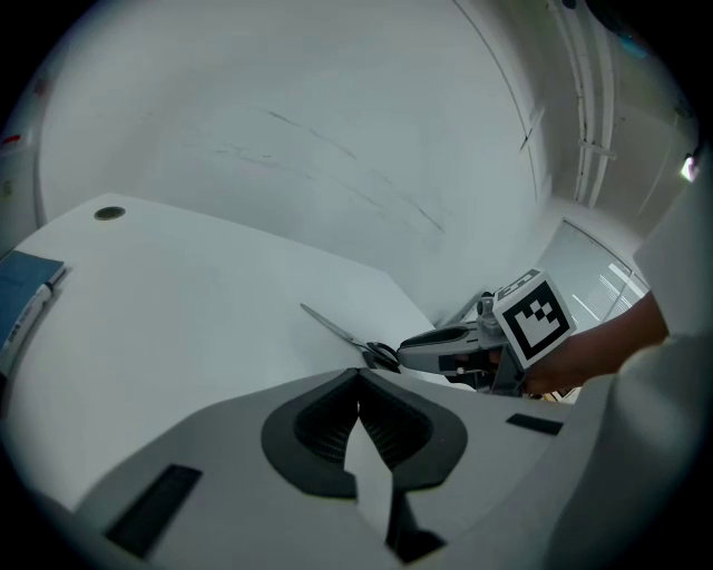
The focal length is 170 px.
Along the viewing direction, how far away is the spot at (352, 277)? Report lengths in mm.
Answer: 439 millimeters.
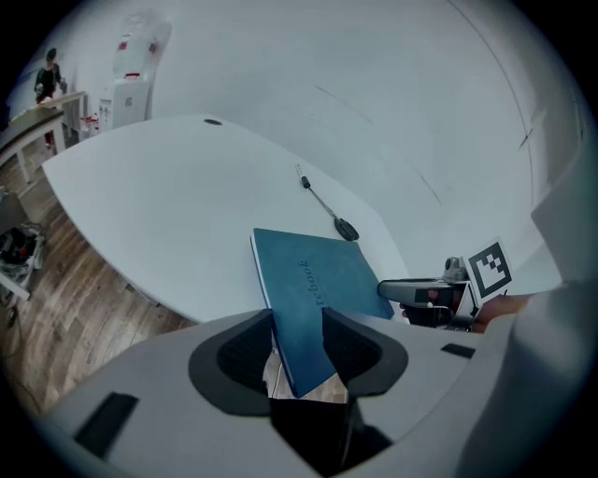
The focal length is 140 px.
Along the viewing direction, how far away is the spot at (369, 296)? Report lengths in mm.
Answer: 182 millimeters.
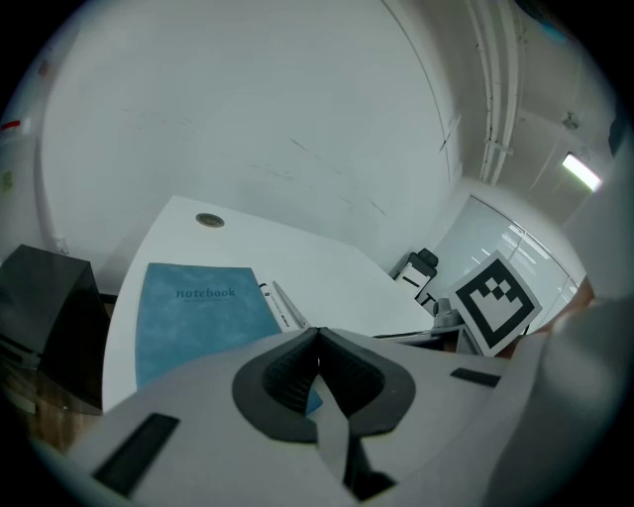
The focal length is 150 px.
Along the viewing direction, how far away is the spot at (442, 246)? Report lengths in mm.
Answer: 2007 millimeters.
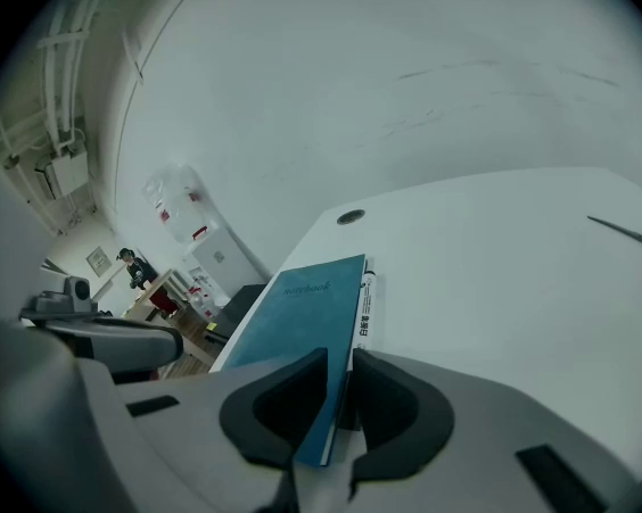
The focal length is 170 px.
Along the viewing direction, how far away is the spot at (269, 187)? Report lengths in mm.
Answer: 774 millimeters.
